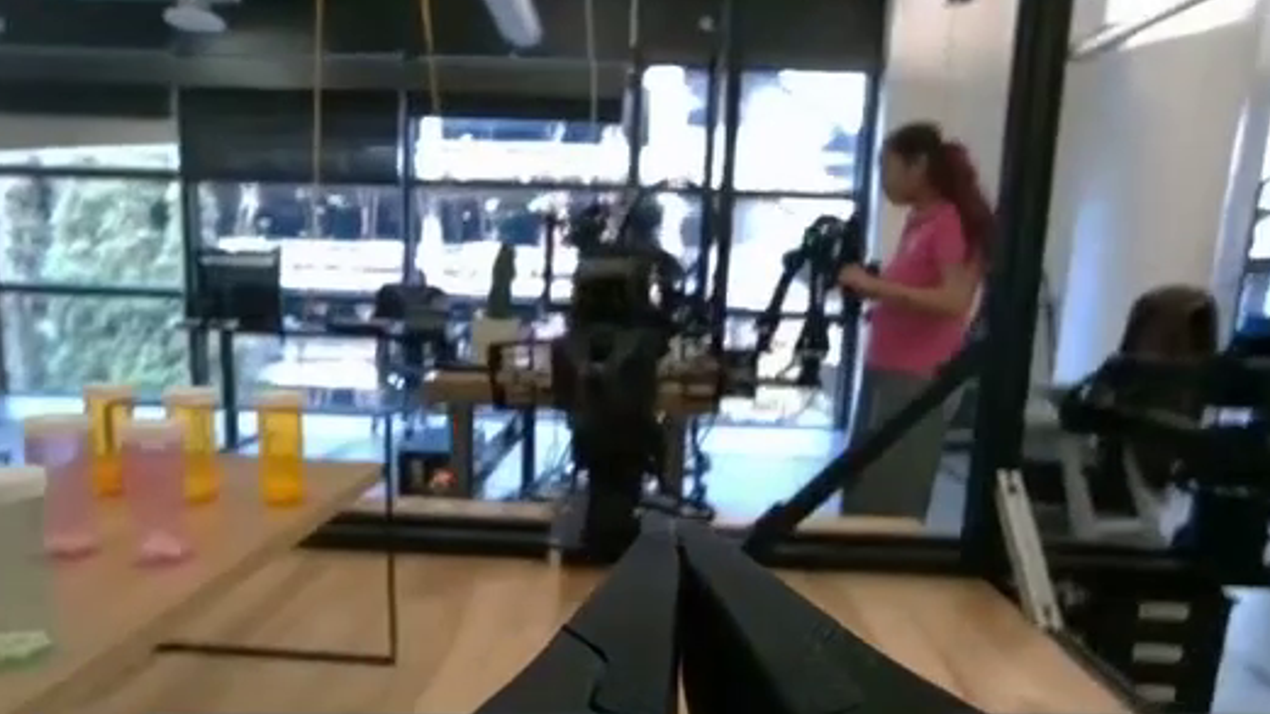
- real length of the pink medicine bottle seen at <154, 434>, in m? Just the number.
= 0.063
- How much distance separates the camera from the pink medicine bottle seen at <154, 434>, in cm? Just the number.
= 33.0
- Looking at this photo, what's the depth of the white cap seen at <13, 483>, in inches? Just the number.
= 9.8
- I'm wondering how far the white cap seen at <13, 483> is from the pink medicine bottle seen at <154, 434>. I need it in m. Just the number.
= 0.083
